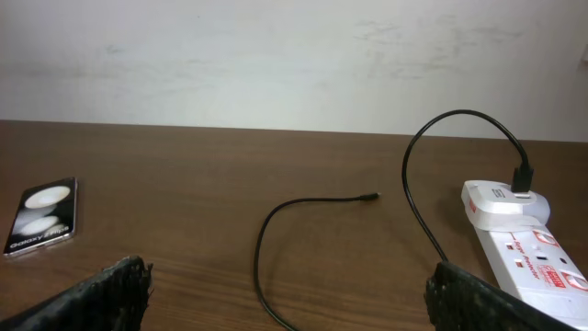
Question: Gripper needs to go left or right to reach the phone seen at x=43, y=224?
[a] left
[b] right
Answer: a

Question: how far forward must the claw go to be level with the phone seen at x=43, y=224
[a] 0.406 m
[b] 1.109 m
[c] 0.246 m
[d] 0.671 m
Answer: c

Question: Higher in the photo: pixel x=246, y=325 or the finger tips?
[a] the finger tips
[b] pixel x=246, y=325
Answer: a

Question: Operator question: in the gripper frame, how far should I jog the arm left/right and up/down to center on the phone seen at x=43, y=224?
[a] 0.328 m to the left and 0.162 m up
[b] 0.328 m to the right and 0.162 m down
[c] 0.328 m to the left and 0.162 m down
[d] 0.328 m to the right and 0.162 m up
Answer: c

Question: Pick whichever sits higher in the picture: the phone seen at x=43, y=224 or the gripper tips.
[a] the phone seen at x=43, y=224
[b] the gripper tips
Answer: a

